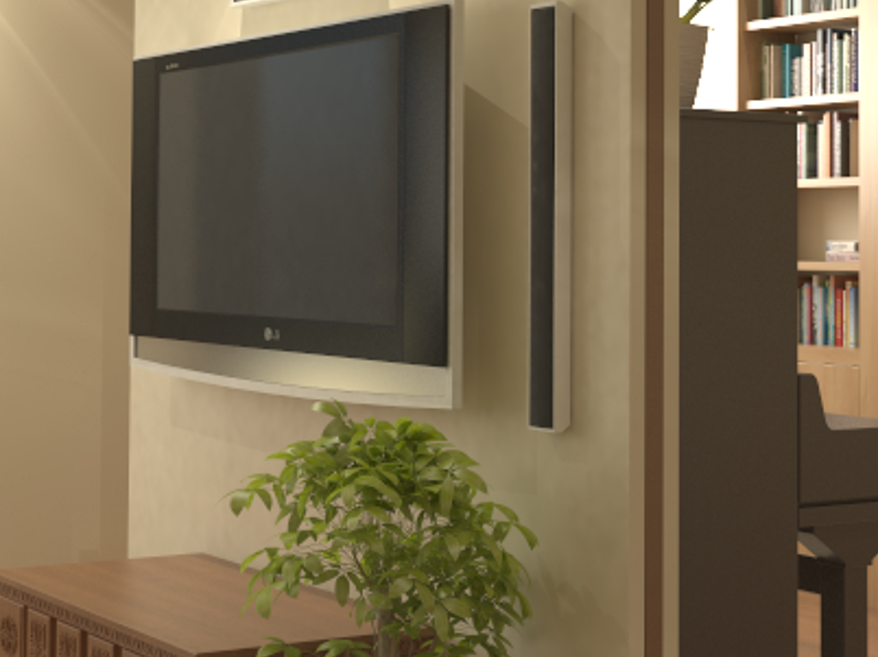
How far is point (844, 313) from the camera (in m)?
7.119
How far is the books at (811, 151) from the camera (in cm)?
721.6
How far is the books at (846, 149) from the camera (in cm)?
706.2
